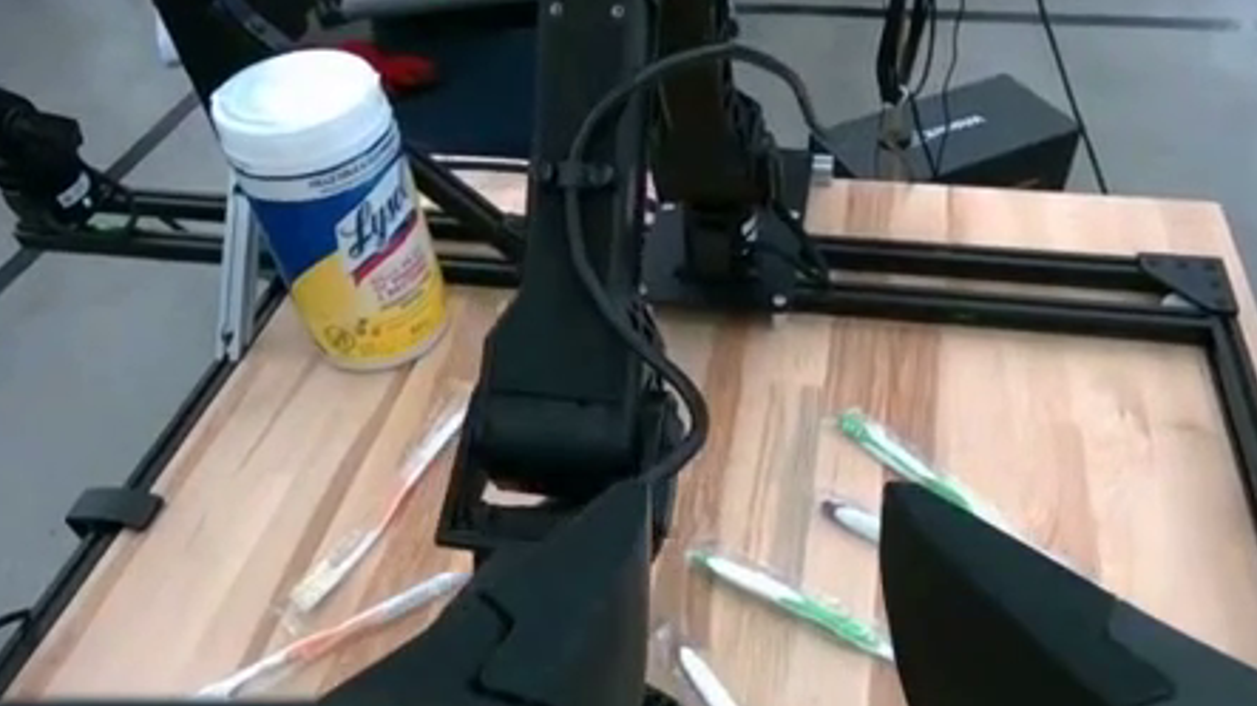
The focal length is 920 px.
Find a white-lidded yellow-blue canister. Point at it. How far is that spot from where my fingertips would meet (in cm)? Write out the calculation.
Where the fingertips would meet: pixel (768, 516), depth ≈ 10.9 cm
White-lidded yellow-blue canister: pixel (302, 117), depth ≈ 56.9 cm
Ahead = object depth - fingertip depth = 56.9 - 10.9 = 46.0 cm
Right of the fingertips ≈ -24.4 cm
Down from the fingertips ≈ -16.9 cm
Distance = √(ahead² + right² + down²) = √(46.0² + (-24.4)² + (-16.9)²) = 54.7 cm
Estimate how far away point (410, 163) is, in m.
0.68
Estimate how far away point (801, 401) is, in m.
0.66
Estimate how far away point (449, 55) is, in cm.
161.1
